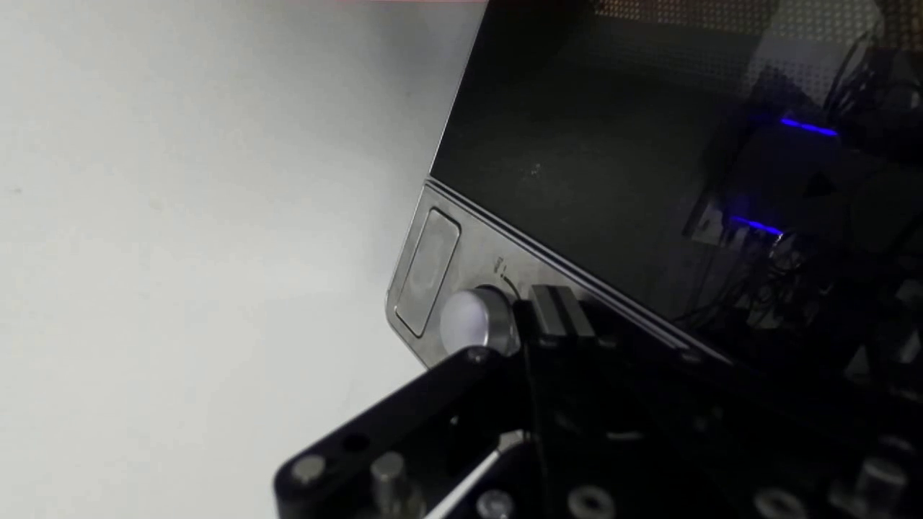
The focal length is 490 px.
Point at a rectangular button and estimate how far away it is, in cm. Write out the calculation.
Location: (440, 233)
Opposite edges: (407, 325), (446, 216)
Apparent span = sqrt((446 - 407)^2 + (325 - 216)^2) = 116 px
Physical span ≈ 5.8 cm
Distance = focal length * physical span / apparent span = 490 * 5.8 / 116 = 24.5 cm
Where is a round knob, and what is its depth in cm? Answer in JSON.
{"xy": [476, 321], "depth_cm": 19.2}
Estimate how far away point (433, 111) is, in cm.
24.2
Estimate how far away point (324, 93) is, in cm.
21.0
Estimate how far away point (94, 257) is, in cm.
19.1
